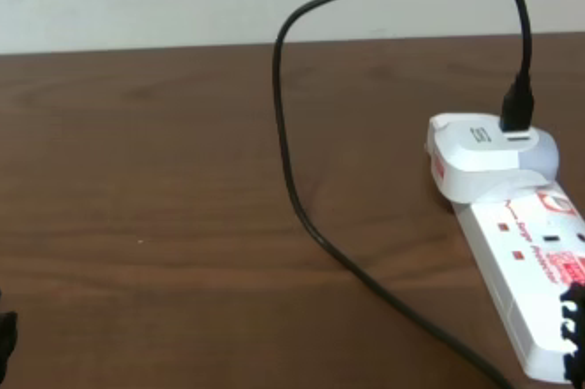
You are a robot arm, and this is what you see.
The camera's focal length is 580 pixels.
Question: how far ahead of the gripper tips is the white adapter at [538, 251] along its axis
No need to be exact. Tell me briefly.
Answer: Around 7 inches to go.

Question: Align with the white adapter at [538, 251]: left or right? Answer in a sentence.
Answer: It's right for the white adapter at [538, 251].

